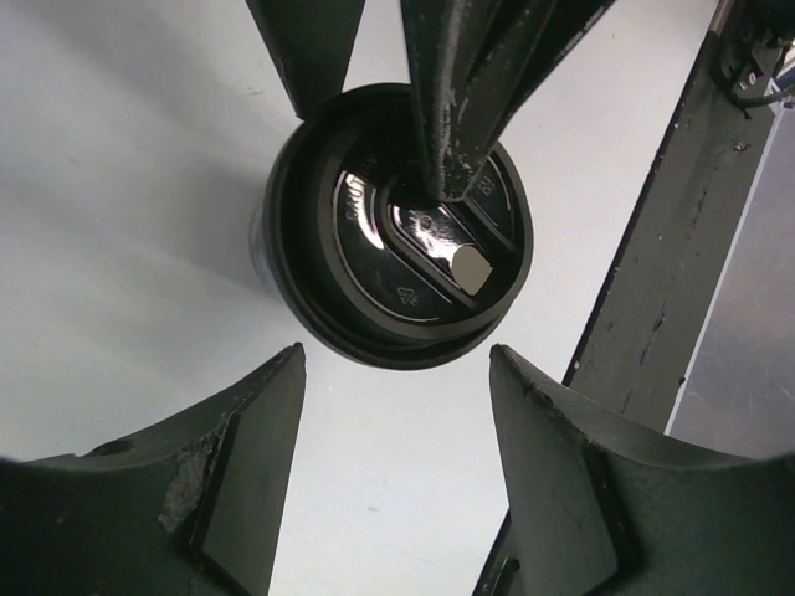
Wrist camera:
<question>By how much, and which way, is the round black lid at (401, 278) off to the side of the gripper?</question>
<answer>Right by 0.2 cm.</answer>
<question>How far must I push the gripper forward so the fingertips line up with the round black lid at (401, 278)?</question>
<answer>1.4 cm.</answer>
